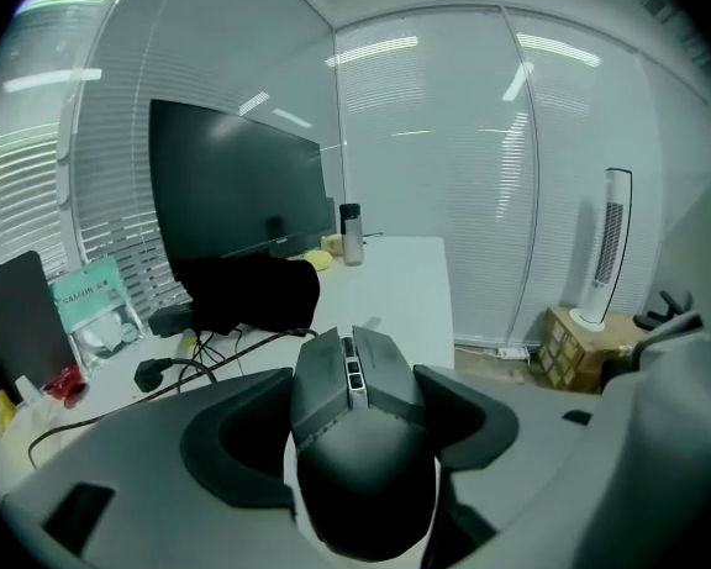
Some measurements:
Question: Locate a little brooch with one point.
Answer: can't see any little brooch

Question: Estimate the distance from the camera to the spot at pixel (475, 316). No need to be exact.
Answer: roughly 112cm

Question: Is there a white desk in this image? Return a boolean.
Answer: true

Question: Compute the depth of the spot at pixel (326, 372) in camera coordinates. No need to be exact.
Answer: roughly 9cm

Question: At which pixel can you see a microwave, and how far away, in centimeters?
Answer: not in frame

